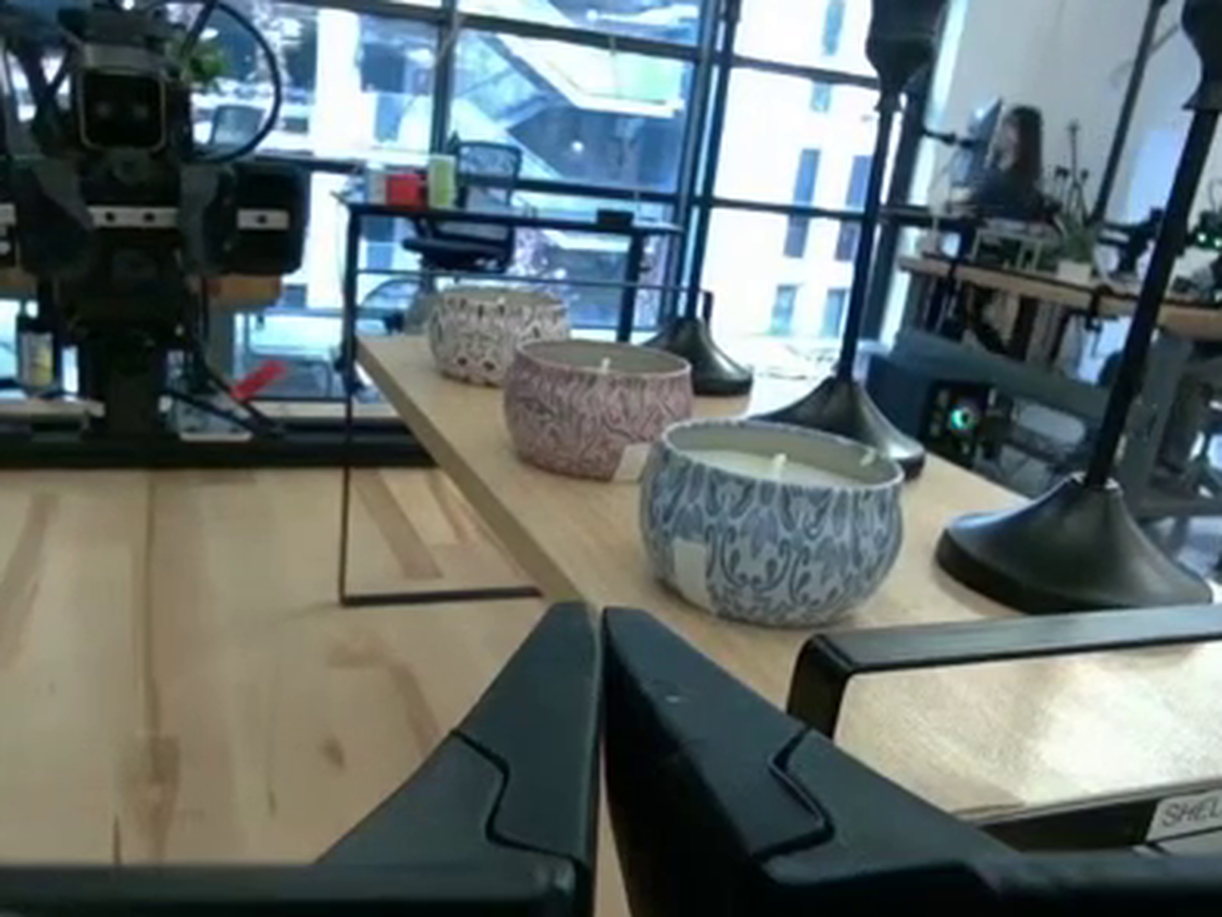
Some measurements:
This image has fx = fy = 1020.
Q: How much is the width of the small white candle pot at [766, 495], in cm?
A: 6 cm wide.
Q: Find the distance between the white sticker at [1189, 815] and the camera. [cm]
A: 19 cm or so.
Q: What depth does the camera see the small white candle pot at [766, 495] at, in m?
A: 0.22 m or so.
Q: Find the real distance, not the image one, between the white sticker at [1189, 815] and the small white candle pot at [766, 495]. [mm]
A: Close to 100 mm.
